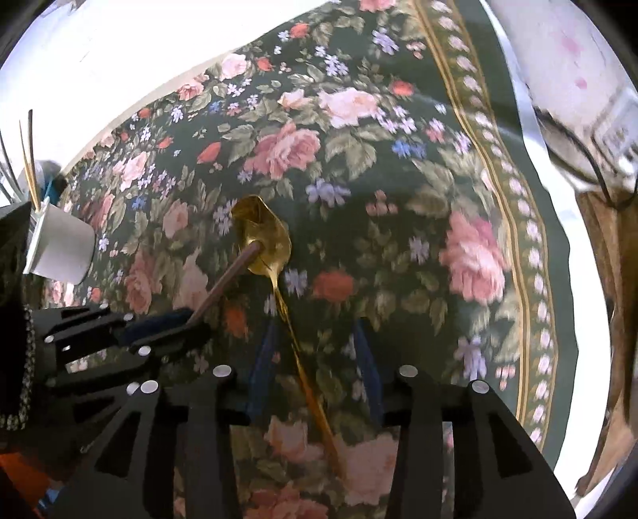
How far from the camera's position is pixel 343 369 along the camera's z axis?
12.5 cm

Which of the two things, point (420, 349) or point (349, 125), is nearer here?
point (420, 349)

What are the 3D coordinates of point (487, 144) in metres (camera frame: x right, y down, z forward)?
(0.142, -0.097, 0.144)

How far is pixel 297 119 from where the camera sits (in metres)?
0.188

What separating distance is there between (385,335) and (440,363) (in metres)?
0.038

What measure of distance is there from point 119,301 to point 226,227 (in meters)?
0.144

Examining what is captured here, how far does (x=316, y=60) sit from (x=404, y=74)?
94 millimetres

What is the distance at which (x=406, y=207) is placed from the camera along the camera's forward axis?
144 mm

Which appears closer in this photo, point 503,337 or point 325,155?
point 503,337

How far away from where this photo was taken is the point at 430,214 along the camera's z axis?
0.140 m

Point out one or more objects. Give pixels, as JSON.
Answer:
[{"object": "white cup", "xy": [64, 249]}]

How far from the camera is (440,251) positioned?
134 millimetres

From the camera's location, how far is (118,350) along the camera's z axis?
17.1cm

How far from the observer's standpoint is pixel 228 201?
174 mm

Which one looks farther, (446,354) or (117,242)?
(117,242)

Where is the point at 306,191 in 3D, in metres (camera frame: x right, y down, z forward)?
(-0.004, -0.048, 0.160)

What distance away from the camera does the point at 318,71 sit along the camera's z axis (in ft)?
0.652

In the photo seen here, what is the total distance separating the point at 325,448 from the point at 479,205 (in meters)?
0.182
